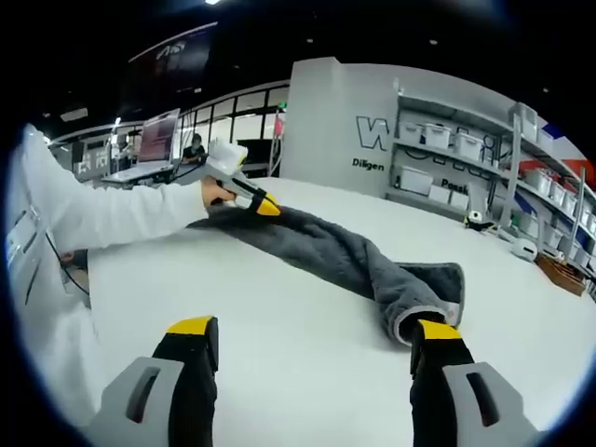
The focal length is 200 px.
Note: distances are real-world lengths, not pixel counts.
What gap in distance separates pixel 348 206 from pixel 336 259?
0.49 m

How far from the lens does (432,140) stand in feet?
5.14

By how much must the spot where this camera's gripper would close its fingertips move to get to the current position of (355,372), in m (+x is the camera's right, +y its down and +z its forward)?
(0.034, 0.082, 0.027)

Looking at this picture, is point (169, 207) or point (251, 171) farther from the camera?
point (251, 171)

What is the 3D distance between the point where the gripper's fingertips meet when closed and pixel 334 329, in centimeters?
10.2

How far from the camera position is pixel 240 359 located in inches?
6.09

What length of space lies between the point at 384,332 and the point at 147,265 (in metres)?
0.38

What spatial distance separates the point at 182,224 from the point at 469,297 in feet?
1.90

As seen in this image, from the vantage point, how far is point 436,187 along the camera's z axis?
183.4cm

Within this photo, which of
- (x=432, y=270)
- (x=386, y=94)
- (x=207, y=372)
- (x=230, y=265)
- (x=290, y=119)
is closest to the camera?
(x=207, y=372)

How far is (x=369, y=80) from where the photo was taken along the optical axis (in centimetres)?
209.9

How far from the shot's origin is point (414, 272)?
0.28 meters

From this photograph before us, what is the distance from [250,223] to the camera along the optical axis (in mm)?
441

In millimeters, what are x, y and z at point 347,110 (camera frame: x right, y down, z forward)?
(551, -1742, 2391)

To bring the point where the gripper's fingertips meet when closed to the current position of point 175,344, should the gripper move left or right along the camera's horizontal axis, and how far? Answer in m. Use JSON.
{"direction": "left", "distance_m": 0.073}

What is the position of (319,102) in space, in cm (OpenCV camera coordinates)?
(15.7, -191.8, 246.5)

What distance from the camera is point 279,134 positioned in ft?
8.76

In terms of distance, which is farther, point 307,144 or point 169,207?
point 307,144

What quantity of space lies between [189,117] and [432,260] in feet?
22.84

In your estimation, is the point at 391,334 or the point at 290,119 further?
the point at 290,119

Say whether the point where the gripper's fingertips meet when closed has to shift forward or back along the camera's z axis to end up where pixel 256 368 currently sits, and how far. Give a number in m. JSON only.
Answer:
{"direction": "forward", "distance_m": 0.022}

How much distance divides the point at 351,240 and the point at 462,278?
20.4 centimetres

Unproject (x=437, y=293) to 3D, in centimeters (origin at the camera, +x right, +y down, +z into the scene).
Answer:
(18.8, 9.1, 23.6)

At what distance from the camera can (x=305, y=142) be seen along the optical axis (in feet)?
9.12

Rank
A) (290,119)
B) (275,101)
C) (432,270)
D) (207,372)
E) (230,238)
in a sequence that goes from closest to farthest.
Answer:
(207,372) → (432,270) → (230,238) → (290,119) → (275,101)

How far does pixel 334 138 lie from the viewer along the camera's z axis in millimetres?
2612

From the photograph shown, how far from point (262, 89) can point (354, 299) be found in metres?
4.53
